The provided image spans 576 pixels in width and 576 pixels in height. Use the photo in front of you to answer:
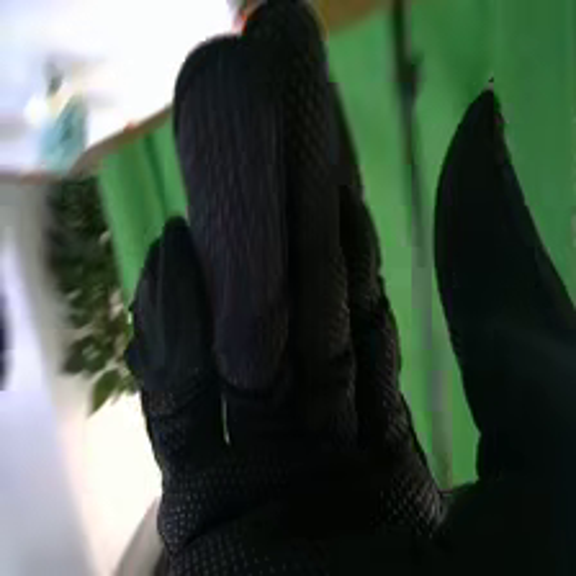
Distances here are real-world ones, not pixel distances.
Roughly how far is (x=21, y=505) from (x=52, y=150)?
11.032 feet

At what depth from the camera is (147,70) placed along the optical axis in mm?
271

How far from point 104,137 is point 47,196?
9.767 ft

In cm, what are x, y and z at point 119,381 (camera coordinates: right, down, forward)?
(-173.7, 54.5, 292.8)

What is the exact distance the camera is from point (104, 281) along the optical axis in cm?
272.2

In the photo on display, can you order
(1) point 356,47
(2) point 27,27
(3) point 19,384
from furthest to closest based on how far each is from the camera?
(3) point 19,384, (1) point 356,47, (2) point 27,27

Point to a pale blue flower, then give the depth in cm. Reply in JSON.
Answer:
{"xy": [63, 132], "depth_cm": 24.8}

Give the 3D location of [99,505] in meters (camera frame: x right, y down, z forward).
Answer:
(-1.815, 1.166, 2.723)

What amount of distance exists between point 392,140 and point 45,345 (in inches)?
114.69

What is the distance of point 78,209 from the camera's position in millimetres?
2612

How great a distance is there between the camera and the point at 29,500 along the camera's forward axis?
2.545 metres

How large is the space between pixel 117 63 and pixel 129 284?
48.78 inches

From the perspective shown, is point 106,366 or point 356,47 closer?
point 356,47

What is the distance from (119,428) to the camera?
2.963m

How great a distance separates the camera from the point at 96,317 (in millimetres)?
2747

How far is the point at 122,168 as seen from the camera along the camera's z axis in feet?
4.154

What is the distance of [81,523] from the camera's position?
8.516 feet

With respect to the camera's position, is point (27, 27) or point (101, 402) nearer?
point (27, 27)
